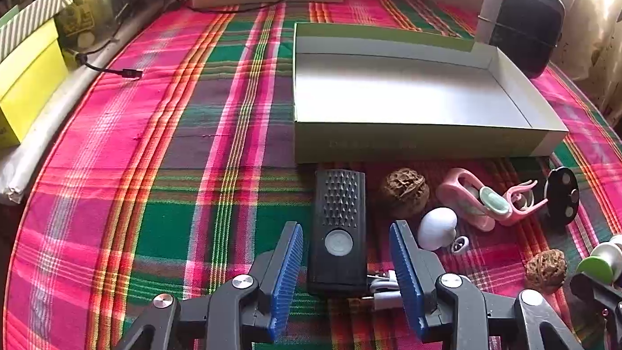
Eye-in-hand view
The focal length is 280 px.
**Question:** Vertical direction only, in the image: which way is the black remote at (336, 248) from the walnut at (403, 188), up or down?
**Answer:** down

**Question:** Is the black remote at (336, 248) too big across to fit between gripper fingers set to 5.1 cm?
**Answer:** no

